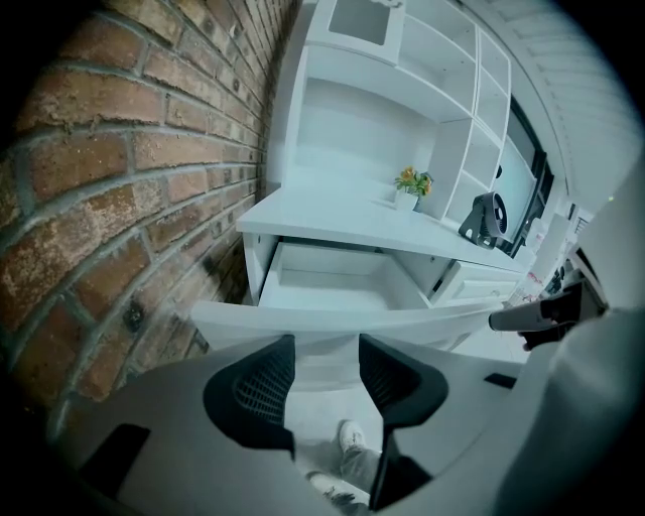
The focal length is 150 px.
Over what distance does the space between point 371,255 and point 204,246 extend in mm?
427

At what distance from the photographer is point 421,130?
2.039 ft

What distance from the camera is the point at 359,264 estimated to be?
446 mm

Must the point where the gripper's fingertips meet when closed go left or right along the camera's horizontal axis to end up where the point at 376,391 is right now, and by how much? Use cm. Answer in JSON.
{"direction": "right", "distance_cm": 2.2}

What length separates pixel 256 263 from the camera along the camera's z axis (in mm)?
243

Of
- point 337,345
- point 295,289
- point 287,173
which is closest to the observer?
point 337,345

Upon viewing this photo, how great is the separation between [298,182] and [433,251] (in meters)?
0.625

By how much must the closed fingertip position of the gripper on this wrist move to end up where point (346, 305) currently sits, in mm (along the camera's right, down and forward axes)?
(36, 37, 178)

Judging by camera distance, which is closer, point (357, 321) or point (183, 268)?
point (357, 321)

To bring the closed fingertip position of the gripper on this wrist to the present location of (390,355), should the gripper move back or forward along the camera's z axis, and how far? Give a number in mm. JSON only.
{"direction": "back", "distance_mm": 46}

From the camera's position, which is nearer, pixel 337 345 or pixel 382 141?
pixel 337 345

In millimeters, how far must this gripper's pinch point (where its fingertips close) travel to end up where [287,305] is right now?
162

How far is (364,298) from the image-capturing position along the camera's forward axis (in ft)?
1.066

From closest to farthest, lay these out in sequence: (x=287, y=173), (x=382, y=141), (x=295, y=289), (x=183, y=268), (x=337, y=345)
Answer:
1. (x=337, y=345)
2. (x=183, y=268)
3. (x=295, y=289)
4. (x=287, y=173)
5. (x=382, y=141)

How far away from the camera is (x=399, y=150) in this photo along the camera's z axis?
2.265ft

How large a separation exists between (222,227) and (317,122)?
0.678m

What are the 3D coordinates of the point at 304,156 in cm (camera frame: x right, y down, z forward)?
(-9.5, -52.0, 68.5)

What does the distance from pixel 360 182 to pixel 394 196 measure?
8.15 inches

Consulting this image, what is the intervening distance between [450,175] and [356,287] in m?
0.674

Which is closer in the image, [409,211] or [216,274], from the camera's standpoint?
[216,274]

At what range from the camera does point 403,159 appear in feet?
2.355

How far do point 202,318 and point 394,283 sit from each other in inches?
16.48

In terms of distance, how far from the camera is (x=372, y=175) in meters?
0.763

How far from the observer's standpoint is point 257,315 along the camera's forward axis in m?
0.097

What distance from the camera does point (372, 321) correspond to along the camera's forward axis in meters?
0.105

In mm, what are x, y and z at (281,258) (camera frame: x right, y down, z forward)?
(-105, -2, 375)

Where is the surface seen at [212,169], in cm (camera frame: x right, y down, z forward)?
(-24.0, -19.3, 25.7)
